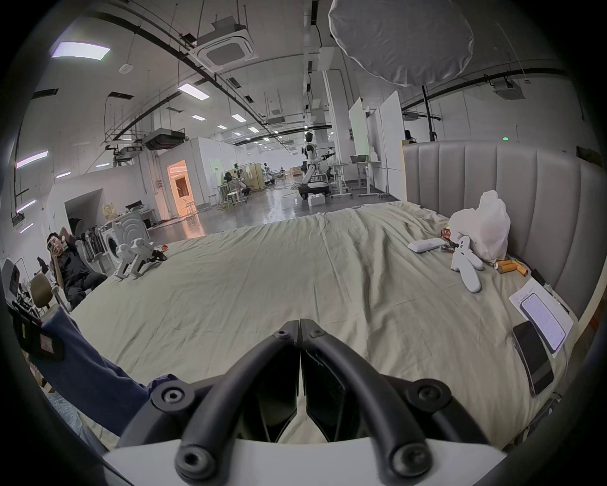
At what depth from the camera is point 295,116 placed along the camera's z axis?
20.135 feet

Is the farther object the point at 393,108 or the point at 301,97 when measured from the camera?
the point at 301,97

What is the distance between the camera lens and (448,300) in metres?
0.29

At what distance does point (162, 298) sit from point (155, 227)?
23.429 ft

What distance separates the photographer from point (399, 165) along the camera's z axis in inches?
95.01

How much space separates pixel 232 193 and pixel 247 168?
1.71 metres

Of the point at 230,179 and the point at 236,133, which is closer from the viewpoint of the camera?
the point at 230,179

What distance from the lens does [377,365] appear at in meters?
0.22

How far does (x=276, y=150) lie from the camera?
6.37 meters

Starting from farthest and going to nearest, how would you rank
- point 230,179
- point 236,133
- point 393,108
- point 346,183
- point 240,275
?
point 236,133 > point 230,179 > point 346,183 > point 393,108 > point 240,275

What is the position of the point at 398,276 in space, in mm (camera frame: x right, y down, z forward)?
(236, 81, 402)

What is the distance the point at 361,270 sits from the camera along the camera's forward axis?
45.5 cm

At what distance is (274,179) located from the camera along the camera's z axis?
6.53 meters

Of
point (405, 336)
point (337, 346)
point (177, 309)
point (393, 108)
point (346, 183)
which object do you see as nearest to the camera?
point (337, 346)

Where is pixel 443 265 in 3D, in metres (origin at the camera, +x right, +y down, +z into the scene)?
(0.381, 0.059, 0.395)

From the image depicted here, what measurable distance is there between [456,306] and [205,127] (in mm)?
8628

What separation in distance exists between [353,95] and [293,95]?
272.7 centimetres

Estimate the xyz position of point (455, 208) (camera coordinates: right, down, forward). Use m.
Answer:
(0.638, -0.150, 0.573)

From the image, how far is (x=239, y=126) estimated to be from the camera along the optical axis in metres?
6.17

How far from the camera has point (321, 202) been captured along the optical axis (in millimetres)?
3418

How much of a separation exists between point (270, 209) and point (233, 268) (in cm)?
355.9

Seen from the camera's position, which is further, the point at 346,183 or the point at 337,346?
the point at 346,183

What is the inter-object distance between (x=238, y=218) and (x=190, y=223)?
6.320 feet
